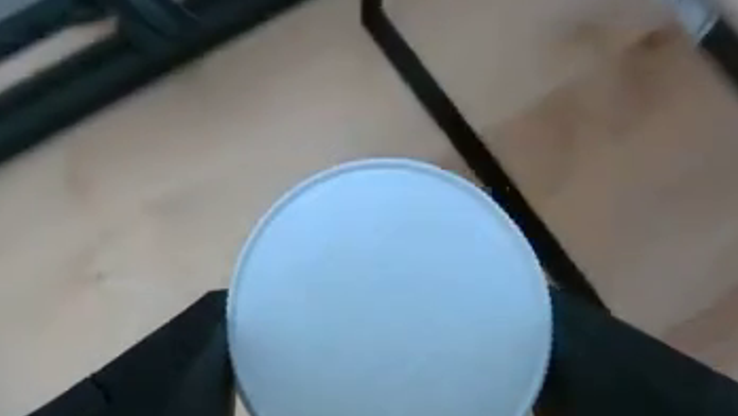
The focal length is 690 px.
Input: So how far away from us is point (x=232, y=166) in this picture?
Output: Around 28.4 cm.
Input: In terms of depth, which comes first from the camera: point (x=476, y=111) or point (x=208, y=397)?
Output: It looks like point (x=208, y=397) is nearer.
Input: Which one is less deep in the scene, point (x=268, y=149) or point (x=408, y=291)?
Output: It's point (x=408, y=291).
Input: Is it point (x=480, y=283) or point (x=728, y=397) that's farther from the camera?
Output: Point (x=480, y=283), it's more distant.
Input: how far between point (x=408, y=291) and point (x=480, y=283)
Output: I'd say 1.0 cm.
